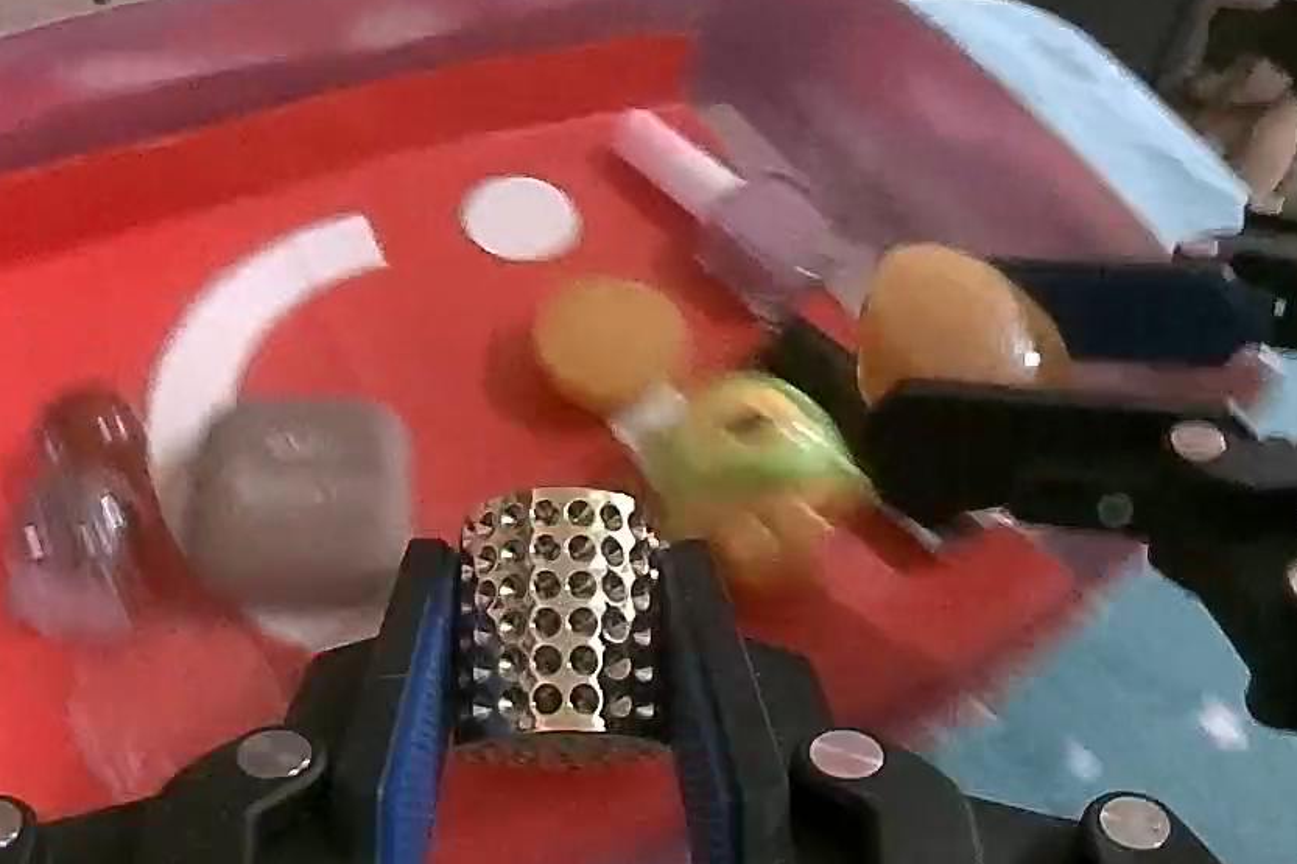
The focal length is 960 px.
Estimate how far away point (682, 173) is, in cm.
27.5
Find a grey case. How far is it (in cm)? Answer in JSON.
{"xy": [295, 494], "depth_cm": 18.9}
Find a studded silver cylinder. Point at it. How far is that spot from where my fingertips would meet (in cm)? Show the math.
Where the fingertips would meet: pixel (551, 577), depth ~ 13.1 cm
Studded silver cylinder: pixel (562, 634), depth ~ 10.2 cm
Forward = object depth - fingertip depth = 10.2 - 13.1 = -2.9 cm
Right of the fingertips ~ 0.1 cm
Down from the fingertips ~ -0.1 cm
Distance = sqrt(forward**2 + right**2 + down**2) = sqrt((-2.9)**2 + 0.1**2 + (-0.1)**2) = 2.9 cm
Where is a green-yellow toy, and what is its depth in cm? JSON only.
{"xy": [749, 455], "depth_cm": 19.3}
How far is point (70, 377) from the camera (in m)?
0.218
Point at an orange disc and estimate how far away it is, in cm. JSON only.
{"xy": [609, 338], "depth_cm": 23.2}
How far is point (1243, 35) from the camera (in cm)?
166.5
